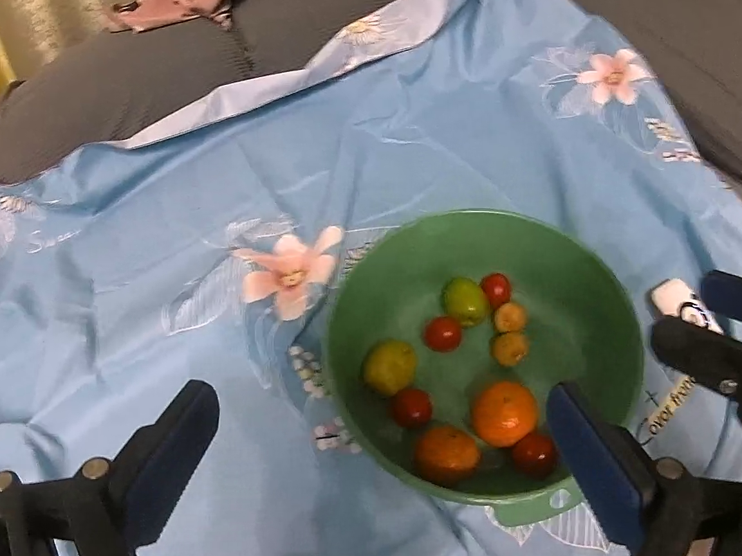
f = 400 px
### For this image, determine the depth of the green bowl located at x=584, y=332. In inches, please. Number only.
10.9

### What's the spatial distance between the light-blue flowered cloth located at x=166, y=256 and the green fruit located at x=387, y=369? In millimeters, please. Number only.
275

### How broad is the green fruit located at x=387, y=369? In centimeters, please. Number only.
3.7

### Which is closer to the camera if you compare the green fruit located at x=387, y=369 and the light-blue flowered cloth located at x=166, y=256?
green fruit

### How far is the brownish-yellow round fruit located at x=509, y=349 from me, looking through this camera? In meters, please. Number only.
0.282

